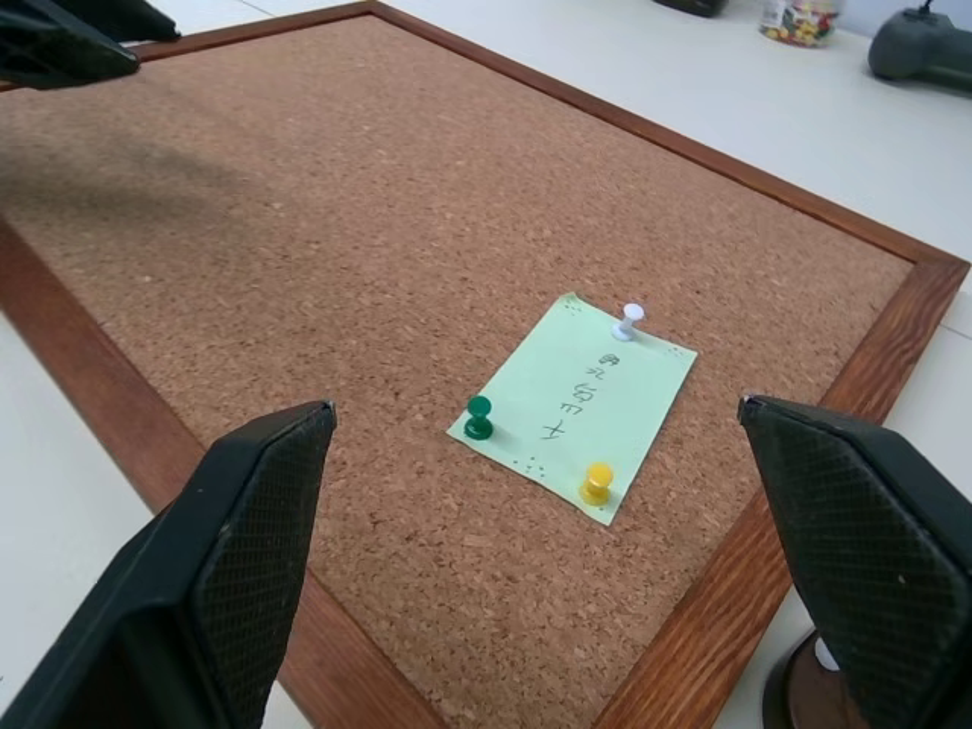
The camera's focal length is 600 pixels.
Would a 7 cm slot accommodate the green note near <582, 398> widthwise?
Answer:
yep
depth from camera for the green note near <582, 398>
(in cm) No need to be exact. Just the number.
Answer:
18
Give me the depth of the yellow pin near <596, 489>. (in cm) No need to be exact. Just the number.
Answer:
15
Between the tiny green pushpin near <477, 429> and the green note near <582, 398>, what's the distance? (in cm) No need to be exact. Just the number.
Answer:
3
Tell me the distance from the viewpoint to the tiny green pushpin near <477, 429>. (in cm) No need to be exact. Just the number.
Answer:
17
